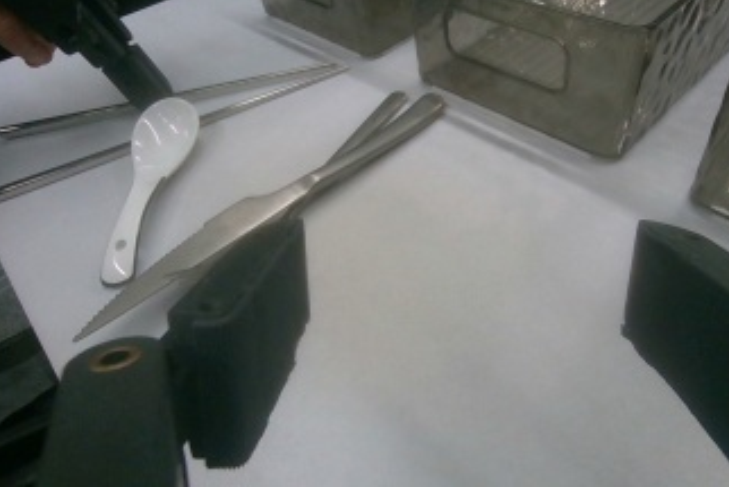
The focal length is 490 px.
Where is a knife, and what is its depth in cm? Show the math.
Pixel: (254, 211)
Endpoints: (85, 326), (435, 96)
Size in pixels = √((435 − 85)² + (326 − 96)²) = 419 px
Actual size ≈ 22.2 cm
Depth = focal length × actual size ÷ size in pixels = 490 × 22.2 ÷ 419 = 26.0 cm
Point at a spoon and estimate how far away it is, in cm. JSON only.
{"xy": [168, 123], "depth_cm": 31.0}
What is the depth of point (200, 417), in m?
0.069
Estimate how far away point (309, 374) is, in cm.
19.9
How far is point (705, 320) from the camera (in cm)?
8.0
